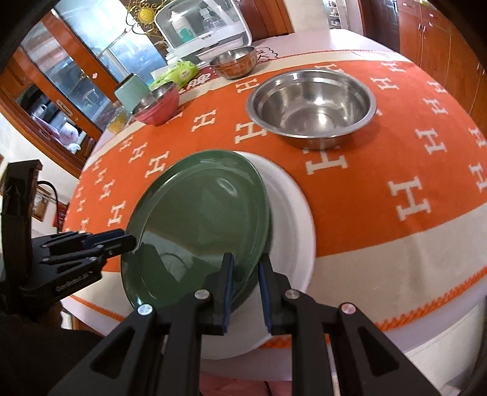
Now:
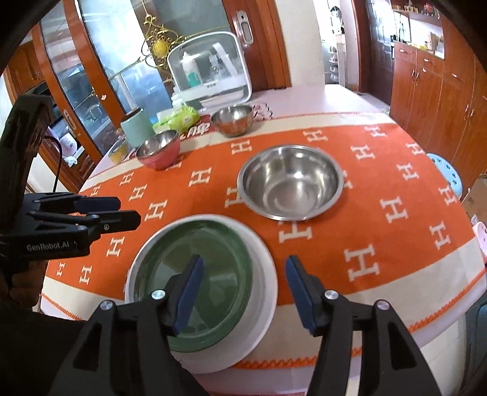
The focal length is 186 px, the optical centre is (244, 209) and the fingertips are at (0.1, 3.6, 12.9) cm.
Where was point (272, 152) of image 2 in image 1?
[285, 77]
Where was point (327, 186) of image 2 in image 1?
[354, 108]
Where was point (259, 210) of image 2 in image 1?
[277, 131]
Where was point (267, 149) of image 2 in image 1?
[278, 75]
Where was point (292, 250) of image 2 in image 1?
[325, 183]
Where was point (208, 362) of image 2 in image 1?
[225, 343]
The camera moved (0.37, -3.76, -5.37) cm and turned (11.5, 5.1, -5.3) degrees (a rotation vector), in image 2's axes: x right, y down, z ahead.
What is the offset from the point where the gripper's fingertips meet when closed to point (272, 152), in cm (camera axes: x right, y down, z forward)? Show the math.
Match in image 1: (285, 77)
Lens distortion: too large to triangulate
Depth by eye ≈ 29.8 cm
Right of the camera ≈ 4.7 cm
Down from the camera ≈ -9.6 cm
Offset = (right, down, depth) − fingertips = (4.7, -9.6, 29.8) − (0.1, 3.6, 12.9) = (4.6, -13.2, 16.9) cm
Would closing now pinch that exact spot? no
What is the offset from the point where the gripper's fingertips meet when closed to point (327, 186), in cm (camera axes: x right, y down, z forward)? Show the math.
Match in image 1: (354, 108)
Lens distortion: too large to triangulate
Depth by eye ≈ 25.6 cm
Right of the camera ≈ 12.4 cm
Down from the camera ≈ -3.5 cm
Offset = (right, down, depth) − fingertips = (12.4, -3.5, 25.6) − (0.1, 3.6, 12.9) = (12.3, -7.1, 12.7) cm
Would closing now pinch that exact spot? no
